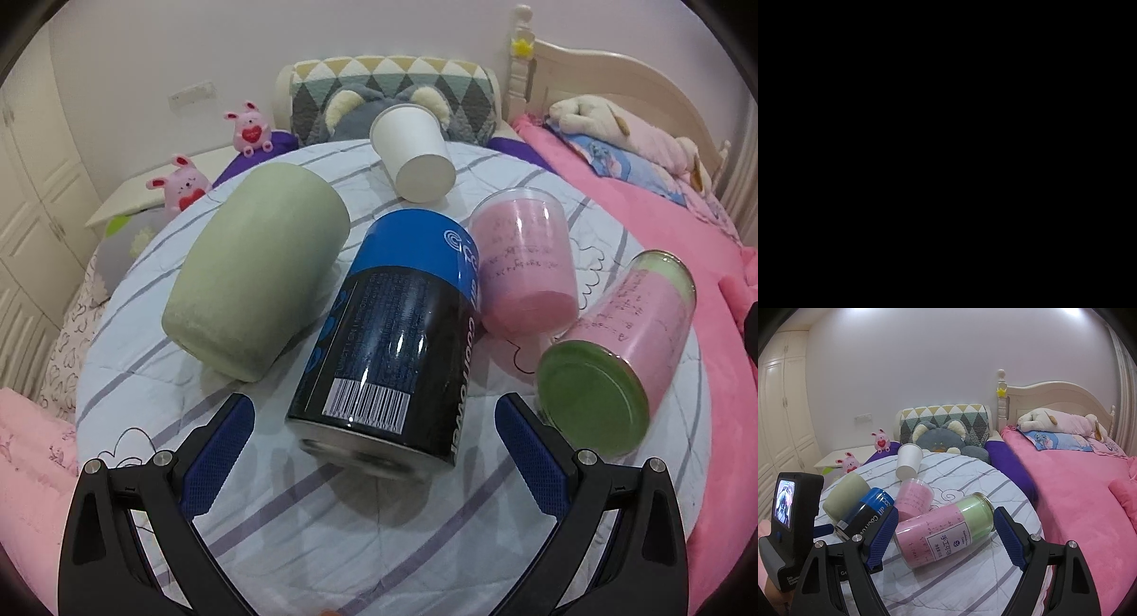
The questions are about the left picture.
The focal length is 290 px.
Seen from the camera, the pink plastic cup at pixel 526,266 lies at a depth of 0.123 m.
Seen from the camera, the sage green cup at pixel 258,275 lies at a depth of 0.117 m.
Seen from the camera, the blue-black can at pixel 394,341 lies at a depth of 0.091 m.
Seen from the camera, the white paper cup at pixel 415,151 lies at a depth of 0.201 m.
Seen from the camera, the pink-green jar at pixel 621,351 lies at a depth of 0.077 m.
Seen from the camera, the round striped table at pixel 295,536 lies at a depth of 0.096 m.
